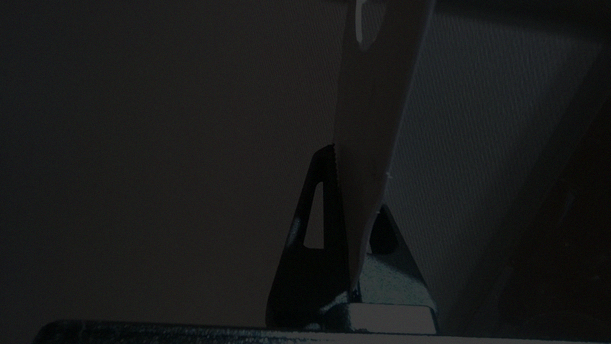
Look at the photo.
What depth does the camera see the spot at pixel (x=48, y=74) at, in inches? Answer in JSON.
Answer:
{"value_in": 11.3}
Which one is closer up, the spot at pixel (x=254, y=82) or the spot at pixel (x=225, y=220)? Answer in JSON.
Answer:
{"value": "spot at pixel (x=254, y=82)"}
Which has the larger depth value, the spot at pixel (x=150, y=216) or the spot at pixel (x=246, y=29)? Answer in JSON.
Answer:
{"value": "spot at pixel (x=150, y=216)"}
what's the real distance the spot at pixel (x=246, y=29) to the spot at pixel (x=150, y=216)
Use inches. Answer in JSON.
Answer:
{"value_in": 6.5}
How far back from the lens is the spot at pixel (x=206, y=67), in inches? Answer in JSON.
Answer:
{"value_in": 6.9}
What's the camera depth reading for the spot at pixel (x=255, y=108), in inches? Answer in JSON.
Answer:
{"value_in": 6.6}
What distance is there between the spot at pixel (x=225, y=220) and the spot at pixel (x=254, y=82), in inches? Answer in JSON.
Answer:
{"value_in": 3.5}
